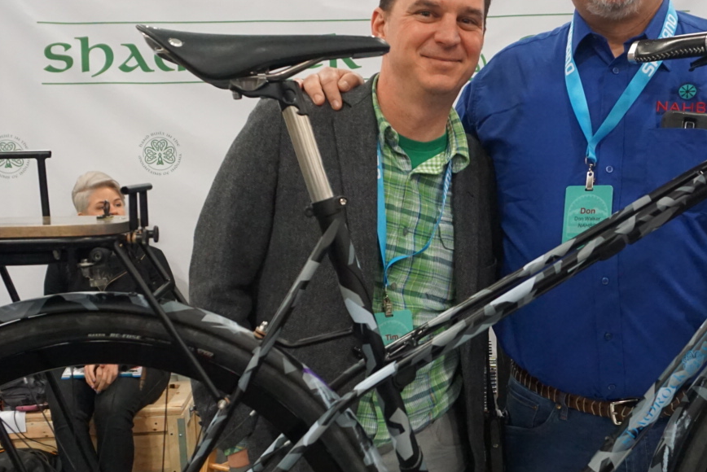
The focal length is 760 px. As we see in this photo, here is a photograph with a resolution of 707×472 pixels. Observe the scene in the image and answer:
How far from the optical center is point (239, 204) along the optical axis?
51.6 inches

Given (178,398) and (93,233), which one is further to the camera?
(178,398)

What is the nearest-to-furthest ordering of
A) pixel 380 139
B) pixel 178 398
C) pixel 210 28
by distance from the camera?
pixel 380 139 → pixel 178 398 → pixel 210 28

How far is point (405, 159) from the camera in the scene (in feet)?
4.35

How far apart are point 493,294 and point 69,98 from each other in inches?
108

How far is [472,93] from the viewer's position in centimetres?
151

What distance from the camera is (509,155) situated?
139 cm

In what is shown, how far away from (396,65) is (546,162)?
32 cm

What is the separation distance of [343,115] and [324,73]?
0.33 ft

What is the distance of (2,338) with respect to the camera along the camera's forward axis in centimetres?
101

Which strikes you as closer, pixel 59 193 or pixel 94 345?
pixel 94 345

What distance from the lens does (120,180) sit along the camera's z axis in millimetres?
3387

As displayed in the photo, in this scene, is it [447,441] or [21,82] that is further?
[21,82]

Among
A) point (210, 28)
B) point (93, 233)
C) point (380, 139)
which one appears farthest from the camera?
point (210, 28)

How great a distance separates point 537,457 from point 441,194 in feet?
1.77

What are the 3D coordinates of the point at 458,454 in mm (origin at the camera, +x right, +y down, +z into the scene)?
(195, 407, 1378)

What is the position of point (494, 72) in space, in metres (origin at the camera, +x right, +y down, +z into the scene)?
(0.28, -0.32, 1.50)

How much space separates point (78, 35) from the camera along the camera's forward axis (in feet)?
11.0

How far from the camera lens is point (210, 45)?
1014 mm

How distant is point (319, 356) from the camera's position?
4.24ft

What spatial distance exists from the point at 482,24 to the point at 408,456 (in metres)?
0.74

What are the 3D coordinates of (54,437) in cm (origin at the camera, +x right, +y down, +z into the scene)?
(-48, 33, 126)

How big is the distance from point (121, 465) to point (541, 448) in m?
0.81
